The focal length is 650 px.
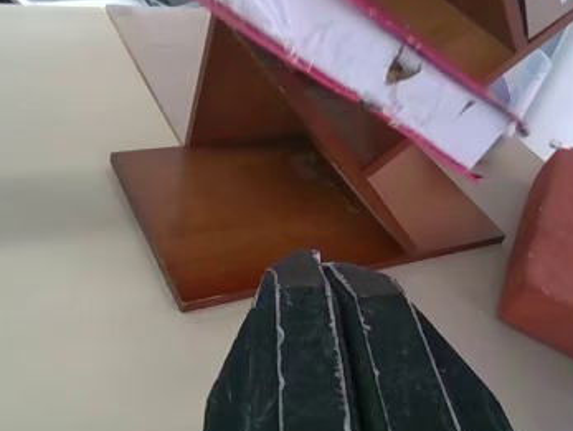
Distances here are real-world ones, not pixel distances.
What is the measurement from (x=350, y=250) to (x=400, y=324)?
421mm

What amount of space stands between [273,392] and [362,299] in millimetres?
18

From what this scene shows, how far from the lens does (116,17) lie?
671mm

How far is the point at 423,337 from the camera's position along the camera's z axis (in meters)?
0.073

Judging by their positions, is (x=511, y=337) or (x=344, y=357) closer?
(x=344, y=357)

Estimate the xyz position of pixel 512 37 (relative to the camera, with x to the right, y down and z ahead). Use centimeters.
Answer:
(13.2, -10.4, 38.1)

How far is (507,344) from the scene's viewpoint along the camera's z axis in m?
0.484

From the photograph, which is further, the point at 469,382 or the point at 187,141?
the point at 187,141

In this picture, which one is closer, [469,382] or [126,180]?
[469,382]

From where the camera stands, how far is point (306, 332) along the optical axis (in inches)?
2.77

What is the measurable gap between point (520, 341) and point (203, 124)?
0.294 meters

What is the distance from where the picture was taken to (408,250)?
0.517 meters

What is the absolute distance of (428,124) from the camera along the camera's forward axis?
305 mm

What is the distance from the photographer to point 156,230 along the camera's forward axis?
44.7 cm

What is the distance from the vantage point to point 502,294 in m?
0.508

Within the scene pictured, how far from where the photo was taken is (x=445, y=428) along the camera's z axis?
0.062 m

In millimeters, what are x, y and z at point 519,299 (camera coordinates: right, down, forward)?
(170, 62, 480)

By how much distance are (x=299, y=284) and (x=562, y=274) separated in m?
0.470

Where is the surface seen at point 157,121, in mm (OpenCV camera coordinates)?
(-110, -80, 552)

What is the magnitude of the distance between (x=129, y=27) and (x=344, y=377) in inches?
25.75

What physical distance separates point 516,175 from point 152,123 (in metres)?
0.401
